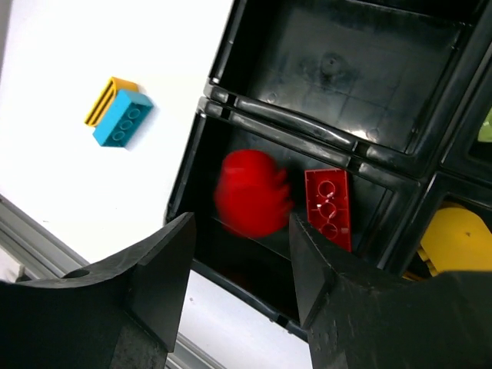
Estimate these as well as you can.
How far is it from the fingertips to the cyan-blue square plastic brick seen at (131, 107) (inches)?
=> 8.6
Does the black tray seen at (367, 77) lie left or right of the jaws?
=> right
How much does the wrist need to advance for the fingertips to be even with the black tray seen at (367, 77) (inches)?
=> 5.2
